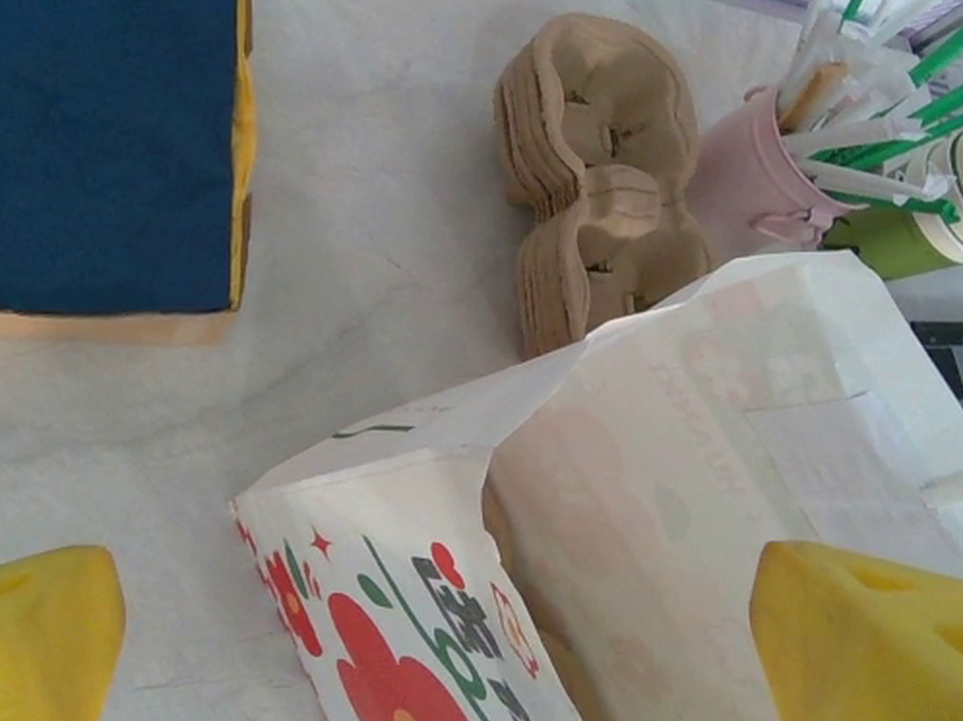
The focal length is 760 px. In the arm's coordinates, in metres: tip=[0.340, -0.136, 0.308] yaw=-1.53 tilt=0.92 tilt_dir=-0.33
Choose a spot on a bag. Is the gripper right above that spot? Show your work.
Bag: pixel (692, 489)
Where the gripper would land: (147, 599)
Gap right in the image ≈ 0.154 m
Gap up in the image ≈ 0.035 m
Image right, in the arm's axes = (cos(yaw), sin(yaw)) = (cos(-1.53), sin(-1.53)) = (0.041, -0.999)
Image up, in the arm's axes = (-sin(yaw), cos(yaw)) = (0.999, 0.041)
Move = gap right × image right + gap up × image up = 0.154 × (0.041, -0.999) + 0.035 × (0.999, 0.041) = (0.041, -0.152) m
Target = tip + move = (0.340, -0.136) + (0.041, -0.152) = (0.381, -0.288) m
Length of the move = √(0.041² + (-0.152)²) = 0.157 m
Lined up (within 0.02 m)? 0.157 ≥ 0.02, so no
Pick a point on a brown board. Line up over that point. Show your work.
Brown board: pixel (14, 103)
Where the gripper would land: (147, 599)
Gap right in the image ≈ -0.089 m
Gap up in the image ≈ 0.206 m
Image right, in the arm's axes = (cos(yaw), sin(yaw)) = (cos(-1.53), sin(-1.53)) = (0.041, -0.999)
Image up, in the arm's axes = (-sin(yaw), cos(yaw)) = (0.999, 0.041)
Move = gap right × image right + gap up × image up = -0.089 × (0.041, -0.999) + 0.206 × (0.999, 0.041) = (0.202, 0.097) m
Target = tip + move = (0.340, -0.136) + (0.202, 0.097) = (0.542, -0.039) m
Length of the move = √(0.202² + 0.097²) = 0.224 m
Lined up already (within 0.02 m)? 0.224 ≥ 0.02, so no
